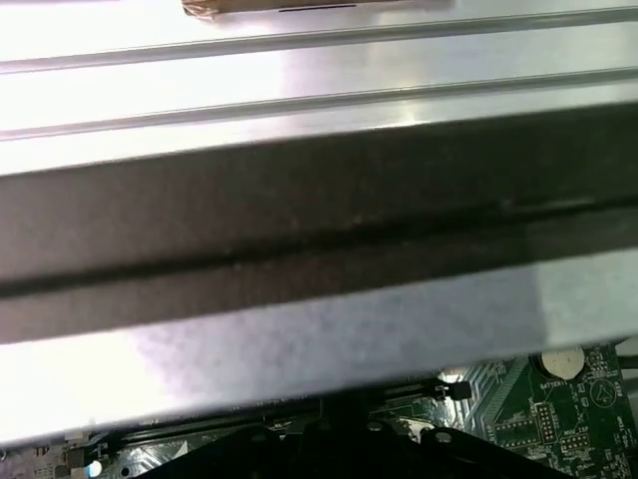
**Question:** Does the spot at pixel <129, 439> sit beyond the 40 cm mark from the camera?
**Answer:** No.

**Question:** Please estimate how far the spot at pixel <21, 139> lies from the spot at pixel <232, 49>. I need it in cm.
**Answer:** 11.9

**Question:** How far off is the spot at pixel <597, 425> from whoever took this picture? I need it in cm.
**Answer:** 17.5

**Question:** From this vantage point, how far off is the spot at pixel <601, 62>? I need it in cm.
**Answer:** 22.9

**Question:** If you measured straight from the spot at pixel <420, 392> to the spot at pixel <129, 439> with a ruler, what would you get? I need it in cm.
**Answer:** 12.3

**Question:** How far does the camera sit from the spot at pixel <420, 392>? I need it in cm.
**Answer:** 17.2

